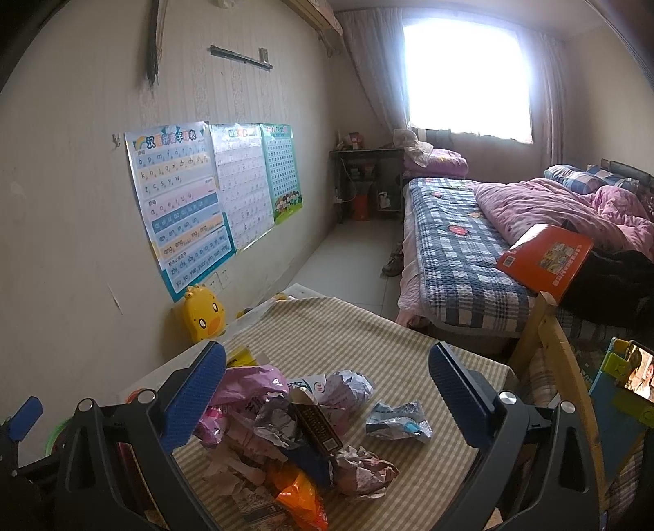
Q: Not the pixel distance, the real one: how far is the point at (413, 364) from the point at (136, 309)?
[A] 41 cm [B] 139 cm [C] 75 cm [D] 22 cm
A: C
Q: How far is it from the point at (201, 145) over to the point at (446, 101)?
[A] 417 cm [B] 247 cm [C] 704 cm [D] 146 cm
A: B
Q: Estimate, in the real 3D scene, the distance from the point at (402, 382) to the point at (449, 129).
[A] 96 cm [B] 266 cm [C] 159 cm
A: B
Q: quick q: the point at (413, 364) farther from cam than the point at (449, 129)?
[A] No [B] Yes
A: A
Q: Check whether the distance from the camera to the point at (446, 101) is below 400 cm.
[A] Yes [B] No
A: A
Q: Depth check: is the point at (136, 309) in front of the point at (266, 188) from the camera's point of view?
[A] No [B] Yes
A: B
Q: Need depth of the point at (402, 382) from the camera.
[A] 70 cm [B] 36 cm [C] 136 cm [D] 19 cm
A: B
